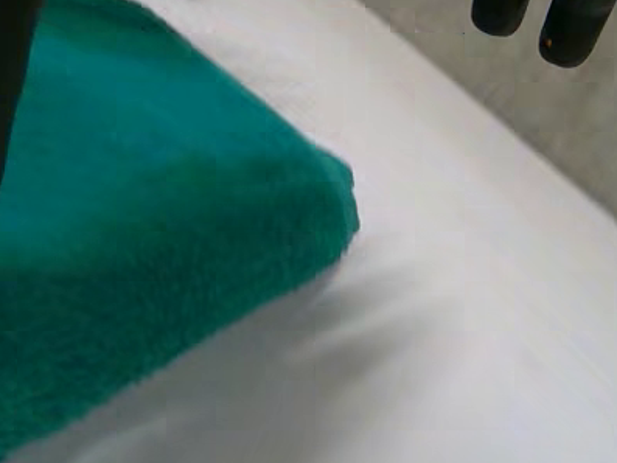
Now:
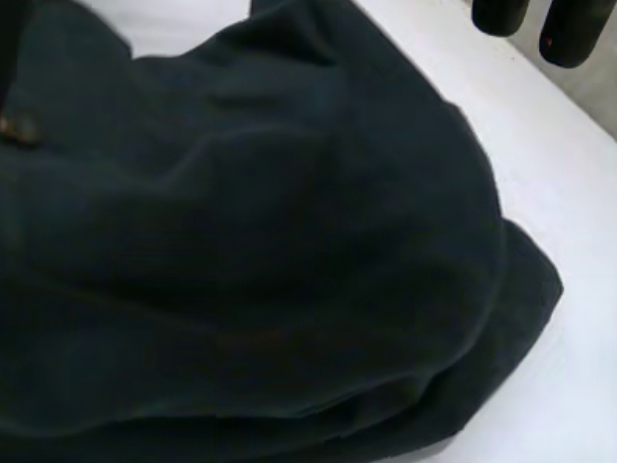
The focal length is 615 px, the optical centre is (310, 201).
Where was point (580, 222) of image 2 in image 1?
[558, 278]
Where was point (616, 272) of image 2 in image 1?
[604, 333]
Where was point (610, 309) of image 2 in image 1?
[611, 383]
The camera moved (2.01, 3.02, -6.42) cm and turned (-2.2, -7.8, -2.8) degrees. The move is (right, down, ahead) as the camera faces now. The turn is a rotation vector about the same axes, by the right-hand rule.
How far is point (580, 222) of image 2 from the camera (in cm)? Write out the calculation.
Match in image 1: (558, 278)
Lens distortion: small
Corrected for the turn = (558, 278) rotated by (2.2, 7.8, 2.8) degrees = (656, 273)
Disparity in x = 656 - 580 = 76 px
Pixels from centre = 656 - 310 = 346 px
Depth = (focal length * move right - pixels from centre * move ahead) / disparity = (615 * 2.01 - 346 * (-6.42)) / 76 = (1236.15 - (-2221.32)) / 76 = 3457.47 / 76 = 45.5 cm
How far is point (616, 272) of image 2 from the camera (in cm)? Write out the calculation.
Match in image 1: (604, 333)
Lens distortion: small
Corrected for the turn = (604, 333) rotated by (2.2, 7.8, 2.8) degrees = (705, 335)
Disparity in x = 705 - 616 = 89 px
Pixels from centre = 705 - 310 = 395 px
Depth = (focal length * move right - pixels from centre * move ahead) / disparity = (615 * 2.01 - 395 * (-6.42)) / 89 = (1236.15 - (-2535.9)) / 89 = 3772.05 / 89 = 42.4 cm
